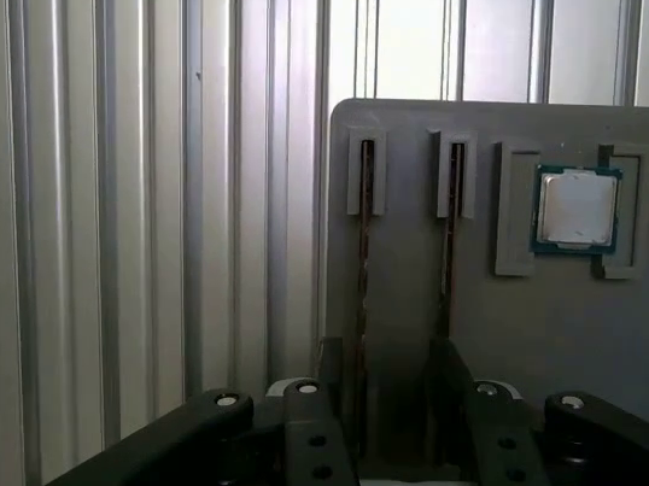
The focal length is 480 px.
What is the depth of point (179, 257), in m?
0.22
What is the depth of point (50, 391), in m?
0.23
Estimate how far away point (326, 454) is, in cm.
8.4
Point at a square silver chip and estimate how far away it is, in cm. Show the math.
Pixel: (576, 214)
Edge pixels: (574, 247), (580, 170)
Apparent size = √((580 − 574)² + (247 − 170)²) = 77 px
Real size ≈ 3.3 cm
Depth = focal length × real size / apparent size = 480 × 3.3 / 77 = 20.6 cm
